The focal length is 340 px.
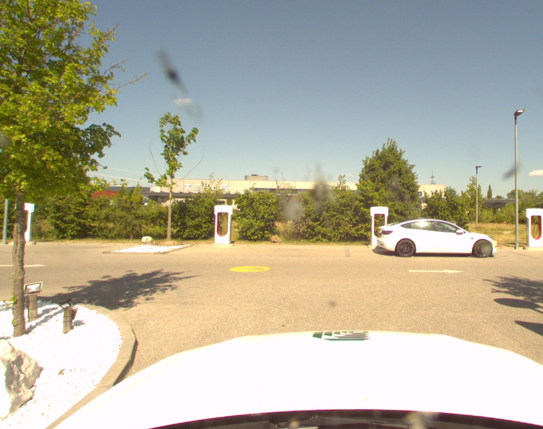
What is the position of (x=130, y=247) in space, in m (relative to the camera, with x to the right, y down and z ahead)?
(-5.79, 1.34, 16.23)

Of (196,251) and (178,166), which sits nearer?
(196,251)

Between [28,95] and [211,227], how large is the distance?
1467cm

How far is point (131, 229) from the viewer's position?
19908 millimetres

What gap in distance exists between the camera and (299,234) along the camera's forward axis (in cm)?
1814

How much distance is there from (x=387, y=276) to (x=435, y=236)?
5.52m

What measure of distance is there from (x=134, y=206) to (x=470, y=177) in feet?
110

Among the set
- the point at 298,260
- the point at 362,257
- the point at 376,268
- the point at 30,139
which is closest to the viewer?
the point at 30,139

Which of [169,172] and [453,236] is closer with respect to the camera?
[453,236]

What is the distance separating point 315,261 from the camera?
10583 mm

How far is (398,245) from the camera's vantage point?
12.2m

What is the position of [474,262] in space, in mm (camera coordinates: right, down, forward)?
(6407, 1531, 9886)

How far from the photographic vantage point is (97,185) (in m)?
4.72

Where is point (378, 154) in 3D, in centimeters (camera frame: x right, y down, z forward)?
(675, -367, 2035)

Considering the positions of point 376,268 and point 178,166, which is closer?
point 376,268

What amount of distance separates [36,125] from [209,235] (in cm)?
1680

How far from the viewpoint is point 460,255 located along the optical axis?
12047mm

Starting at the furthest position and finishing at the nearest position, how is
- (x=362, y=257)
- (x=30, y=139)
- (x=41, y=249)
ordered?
(x=41, y=249) > (x=362, y=257) > (x=30, y=139)

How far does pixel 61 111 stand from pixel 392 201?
56.2 feet

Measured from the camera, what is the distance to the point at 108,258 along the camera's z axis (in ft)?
41.1

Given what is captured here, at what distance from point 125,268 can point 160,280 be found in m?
2.46

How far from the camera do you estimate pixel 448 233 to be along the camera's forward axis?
1184 cm

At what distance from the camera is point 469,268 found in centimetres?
862
